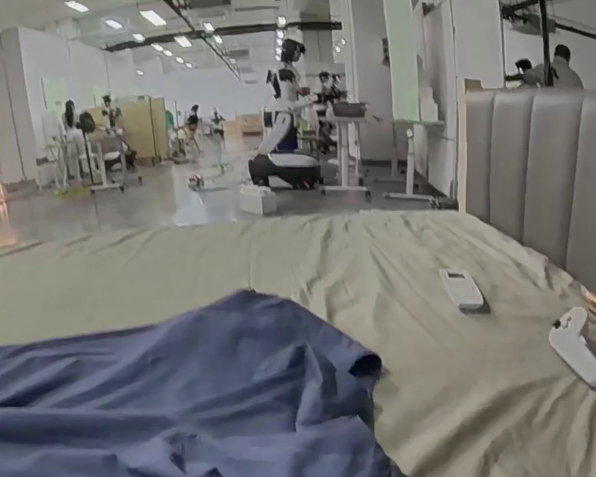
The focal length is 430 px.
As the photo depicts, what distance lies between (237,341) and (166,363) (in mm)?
87

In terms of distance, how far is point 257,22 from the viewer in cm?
707.7

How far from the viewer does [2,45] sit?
5.77 metres

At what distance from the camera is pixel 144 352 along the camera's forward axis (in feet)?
1.54

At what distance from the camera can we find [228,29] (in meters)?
6.86

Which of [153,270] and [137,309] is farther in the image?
[153,270]

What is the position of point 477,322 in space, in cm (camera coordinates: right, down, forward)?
(25.7, 10.5, 58.2)

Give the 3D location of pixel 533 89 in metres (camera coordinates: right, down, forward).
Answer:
(0.522, -0.344, 0.860)

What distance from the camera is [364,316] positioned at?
60.2cm

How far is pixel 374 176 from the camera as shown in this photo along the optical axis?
5.18m

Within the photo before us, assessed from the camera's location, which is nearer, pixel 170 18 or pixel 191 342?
pixel 191 342

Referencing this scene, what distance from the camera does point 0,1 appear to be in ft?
18.79

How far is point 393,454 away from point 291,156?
4167 mm

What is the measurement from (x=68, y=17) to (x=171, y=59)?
6.579 ft

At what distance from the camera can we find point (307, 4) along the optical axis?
6871 millimetres

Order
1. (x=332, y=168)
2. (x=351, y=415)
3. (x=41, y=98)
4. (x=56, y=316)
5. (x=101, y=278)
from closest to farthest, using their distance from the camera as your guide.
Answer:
(x=351, y=415) < (x=56, y=316) < (x=101, y=278) < (x=332, y=168) < (x=41, y=98)

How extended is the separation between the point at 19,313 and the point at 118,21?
24.730ft

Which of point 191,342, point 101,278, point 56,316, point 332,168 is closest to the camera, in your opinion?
point 191,342

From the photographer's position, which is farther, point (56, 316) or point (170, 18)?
point (170, 18)

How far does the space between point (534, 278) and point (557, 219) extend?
0.489ft

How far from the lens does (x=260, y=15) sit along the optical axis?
7051 mm

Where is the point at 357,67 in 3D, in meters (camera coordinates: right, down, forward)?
(0.862, -2.265, 5.594)

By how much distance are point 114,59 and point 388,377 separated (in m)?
7.64
